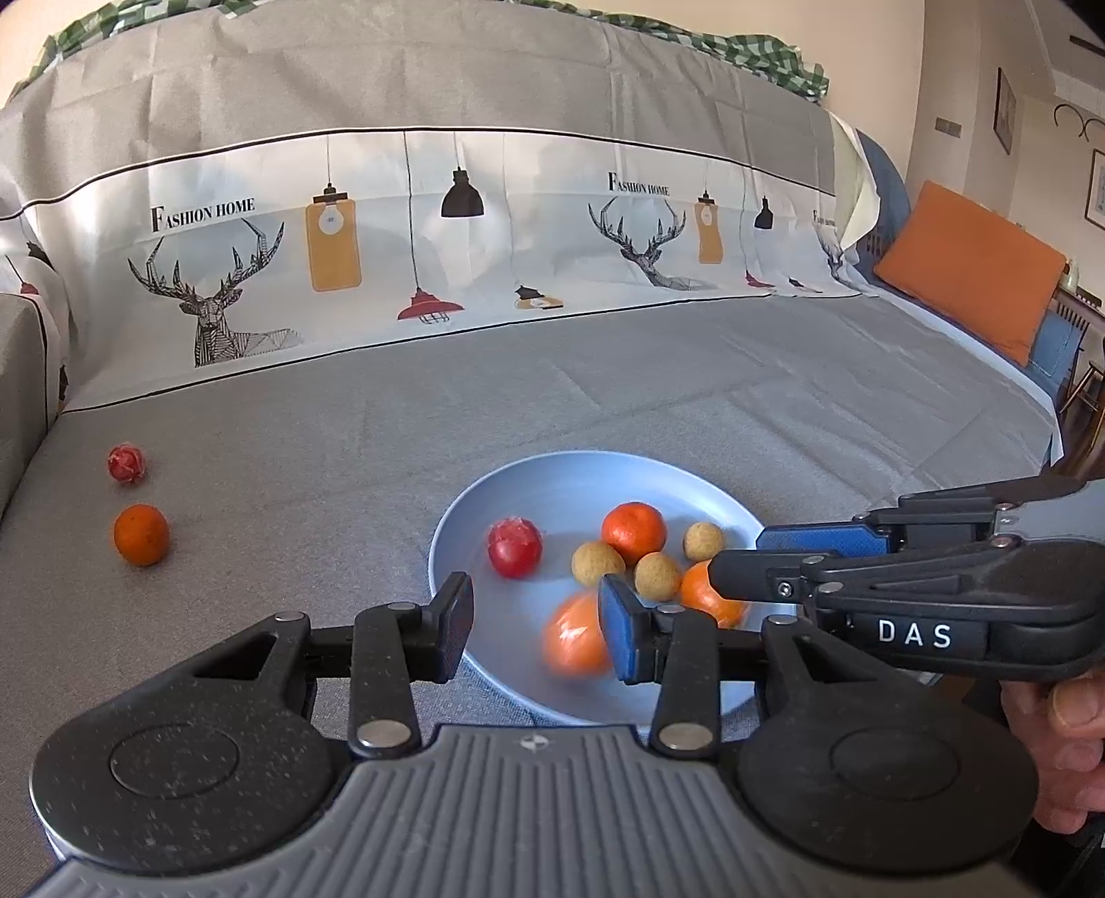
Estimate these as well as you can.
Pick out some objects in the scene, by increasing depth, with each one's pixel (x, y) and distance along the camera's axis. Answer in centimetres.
orange fruit: [573, 643], 22.0 cm
orange fruit: [141, 537], 23.5 cm
orange fruit: [697, 592], 24.9 cm
light brown ball: [657, 577], 26.2 cm
light brown ball: [592, 561], 27.0 cm
red fruit: [514, 544], 27.3 cm
orange fruit: [635, 530], 28.3 cm
light brown ball: [702, 541], 28.5 cm
red fruit: [126, 463], 28.5 cm
light blue plate: [568, 495], 33.3 cm

